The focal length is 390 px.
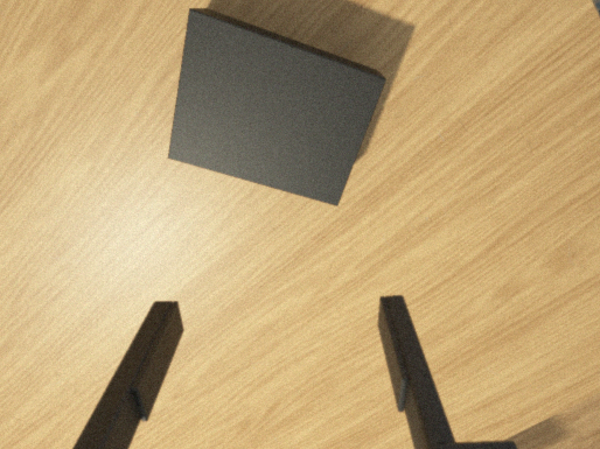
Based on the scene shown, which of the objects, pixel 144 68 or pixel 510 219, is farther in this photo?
pixel 510 219

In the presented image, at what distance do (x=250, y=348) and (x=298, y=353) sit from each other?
0.051m

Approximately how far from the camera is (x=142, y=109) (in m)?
0.302

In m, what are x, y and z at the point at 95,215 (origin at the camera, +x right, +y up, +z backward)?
(-0.171, 0.007, -0.346)

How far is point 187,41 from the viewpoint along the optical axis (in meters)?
0.239

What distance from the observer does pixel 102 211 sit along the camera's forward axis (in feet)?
1.129

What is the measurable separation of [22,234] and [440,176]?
359 millimetres

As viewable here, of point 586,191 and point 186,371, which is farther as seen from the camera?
point 186,371

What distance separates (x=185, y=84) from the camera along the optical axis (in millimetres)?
250

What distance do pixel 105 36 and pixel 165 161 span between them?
0.300 feet

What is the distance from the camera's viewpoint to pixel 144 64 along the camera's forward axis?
0.943 ft

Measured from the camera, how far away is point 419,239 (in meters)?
0.351

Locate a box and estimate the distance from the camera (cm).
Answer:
[270,107], 25.5 cm

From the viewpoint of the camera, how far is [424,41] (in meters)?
0.274

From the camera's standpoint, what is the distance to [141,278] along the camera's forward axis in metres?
0.377

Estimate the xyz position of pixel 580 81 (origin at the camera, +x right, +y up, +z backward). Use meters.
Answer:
(0.210, 0.107, -0.283)

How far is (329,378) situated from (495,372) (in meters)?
0.190

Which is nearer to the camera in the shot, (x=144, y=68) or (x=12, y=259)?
(x=144, y=68)
